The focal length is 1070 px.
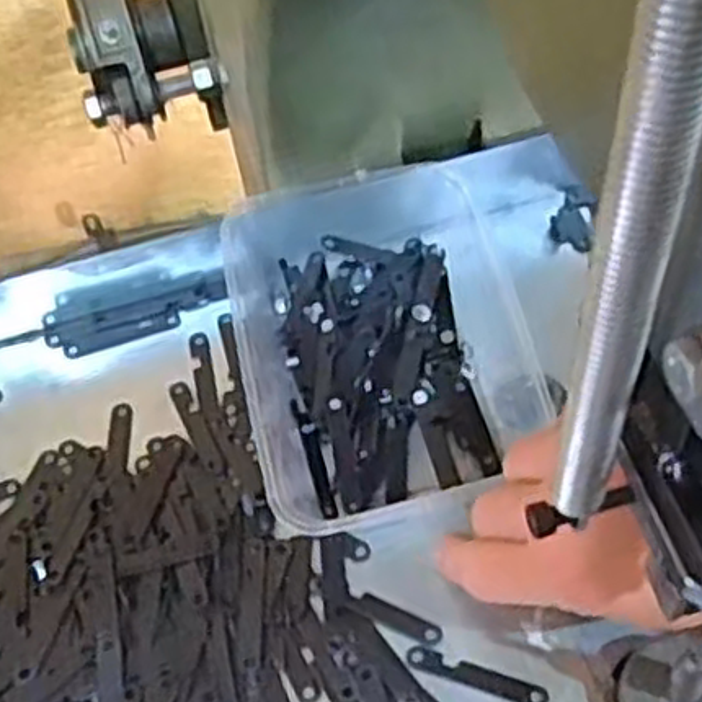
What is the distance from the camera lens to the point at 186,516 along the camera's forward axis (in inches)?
16.42

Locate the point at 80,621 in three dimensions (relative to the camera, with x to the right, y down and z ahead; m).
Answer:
(-0.100, 0.100, 0.398)

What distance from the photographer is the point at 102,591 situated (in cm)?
40.2

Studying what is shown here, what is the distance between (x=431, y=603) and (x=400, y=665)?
0.026 meters

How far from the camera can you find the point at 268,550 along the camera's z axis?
1.347 feet

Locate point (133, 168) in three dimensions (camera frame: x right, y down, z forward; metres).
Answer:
(-0.296, -0.247, 1.480)

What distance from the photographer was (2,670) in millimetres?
393

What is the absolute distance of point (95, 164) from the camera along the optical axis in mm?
1442

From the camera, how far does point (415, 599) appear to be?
15.56 inches

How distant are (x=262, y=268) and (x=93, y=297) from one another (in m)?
0.078

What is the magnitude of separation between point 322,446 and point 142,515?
0.075 m

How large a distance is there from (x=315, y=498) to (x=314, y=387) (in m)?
0.052

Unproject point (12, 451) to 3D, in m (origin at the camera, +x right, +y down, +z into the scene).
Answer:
(-0.141, 0.042, 0.451)

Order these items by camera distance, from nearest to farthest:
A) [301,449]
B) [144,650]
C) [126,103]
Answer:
1. [144,650]
2. [301,449]
3. [126,103]

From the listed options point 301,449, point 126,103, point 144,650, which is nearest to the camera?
point 144,650

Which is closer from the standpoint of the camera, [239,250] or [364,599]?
[364,599]

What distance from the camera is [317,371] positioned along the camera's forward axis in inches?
17.79

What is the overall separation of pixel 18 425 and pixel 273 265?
129mm

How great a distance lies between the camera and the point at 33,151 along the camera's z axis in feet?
4.667

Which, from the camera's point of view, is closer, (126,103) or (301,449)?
(301,449)

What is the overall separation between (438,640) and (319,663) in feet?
0.145

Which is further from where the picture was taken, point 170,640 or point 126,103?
point 126,103

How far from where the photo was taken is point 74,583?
16.01 inches
